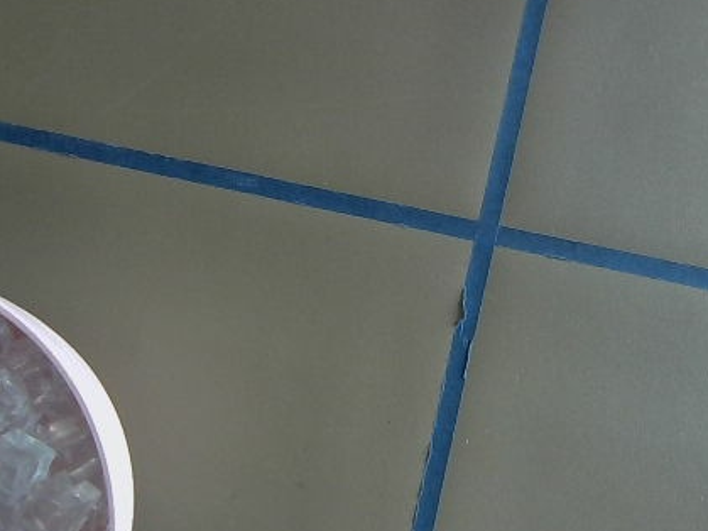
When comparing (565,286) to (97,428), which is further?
(565,286)

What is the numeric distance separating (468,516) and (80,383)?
0.192 metres

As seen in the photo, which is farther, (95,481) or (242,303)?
(242,303)

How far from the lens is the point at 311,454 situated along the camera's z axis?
0.382 meters

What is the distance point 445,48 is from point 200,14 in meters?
0.124

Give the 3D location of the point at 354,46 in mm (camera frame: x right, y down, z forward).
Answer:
(0, -109, 390)

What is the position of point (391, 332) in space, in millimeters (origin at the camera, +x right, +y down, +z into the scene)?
(18, 33, 382)

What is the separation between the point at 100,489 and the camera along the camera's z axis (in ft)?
1.086

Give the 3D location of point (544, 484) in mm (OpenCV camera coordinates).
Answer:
(92, 106, 374)

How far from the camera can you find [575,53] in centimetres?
38.2

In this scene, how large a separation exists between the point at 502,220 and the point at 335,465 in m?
0.145

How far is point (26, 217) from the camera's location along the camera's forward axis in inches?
15.68

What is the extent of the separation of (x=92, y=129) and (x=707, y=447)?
34.0 centimetres

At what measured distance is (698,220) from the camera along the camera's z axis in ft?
1.228

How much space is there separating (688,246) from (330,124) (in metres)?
0.185

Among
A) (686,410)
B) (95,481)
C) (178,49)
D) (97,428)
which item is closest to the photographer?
(97,428)

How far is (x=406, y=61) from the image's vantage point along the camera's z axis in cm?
38.8

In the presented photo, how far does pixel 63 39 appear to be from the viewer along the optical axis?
40.2cm

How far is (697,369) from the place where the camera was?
1.218 ft

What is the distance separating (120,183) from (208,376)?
10.6 centimetres

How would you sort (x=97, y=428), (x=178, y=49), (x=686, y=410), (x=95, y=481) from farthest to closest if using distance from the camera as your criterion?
(x=178, y=49), (x=686, y=410), (x=95, y=481), (x=97, y=428)

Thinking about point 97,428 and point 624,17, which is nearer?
point 97,428

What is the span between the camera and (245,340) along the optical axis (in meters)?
0.387
